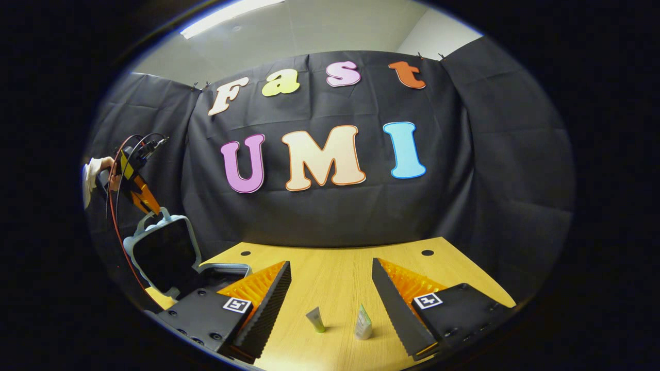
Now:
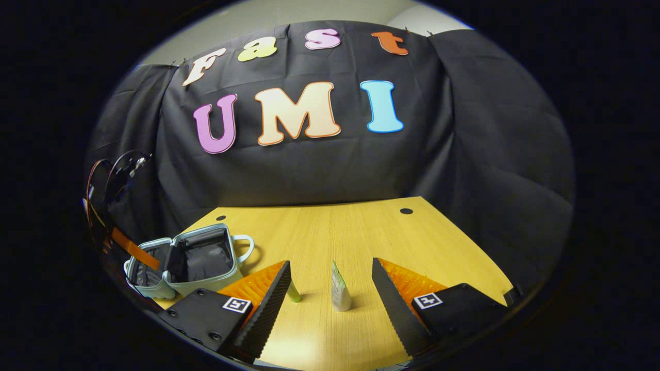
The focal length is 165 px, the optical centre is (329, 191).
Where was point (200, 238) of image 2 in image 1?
[224, 271]
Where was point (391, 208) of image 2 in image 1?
[413, 250]
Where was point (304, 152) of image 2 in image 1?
[330, 199]
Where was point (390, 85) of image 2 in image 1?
[411, 126]
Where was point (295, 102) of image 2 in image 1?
[321, 147]
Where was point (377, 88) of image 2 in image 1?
[399, 131]
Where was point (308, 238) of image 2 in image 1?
[332, 282]
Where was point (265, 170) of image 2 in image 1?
[292, 213]
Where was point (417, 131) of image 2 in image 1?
[439, 173]
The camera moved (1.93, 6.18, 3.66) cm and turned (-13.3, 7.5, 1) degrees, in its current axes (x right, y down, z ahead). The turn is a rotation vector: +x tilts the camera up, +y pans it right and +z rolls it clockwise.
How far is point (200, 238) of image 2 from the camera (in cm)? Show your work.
Match in image 1: (224, 271)
Lens distortion: too large to triangulate
Depth ≈ 45.8 cm
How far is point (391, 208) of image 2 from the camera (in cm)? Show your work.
Match in image 1: (413, 250)
Lens distortion: too large to triangulate
Depth ≈ 71.6 cm
